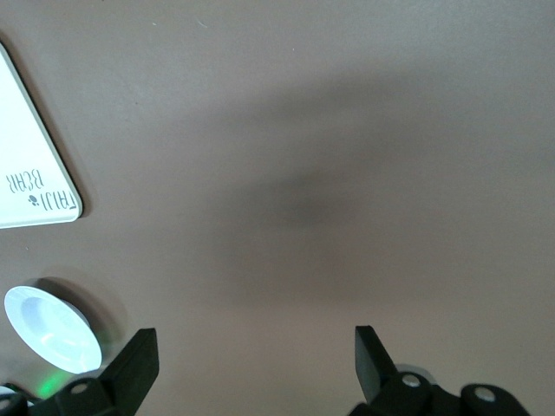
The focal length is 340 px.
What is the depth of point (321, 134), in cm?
34.3
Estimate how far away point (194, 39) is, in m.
0.340
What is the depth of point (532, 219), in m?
0.316
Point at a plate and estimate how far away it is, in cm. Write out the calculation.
Position in the image: (56, 331)
Endpoints: (9, 290), (98, 367)
Span in the image = sqrt((98 - 9)^2 + (367 - 290)^2) = 118 px
True span ≈ 21.6 cm
Distance from the camera = focal length * true span / span in the image = 340 * 21.6 / 118 = 62.2 cm
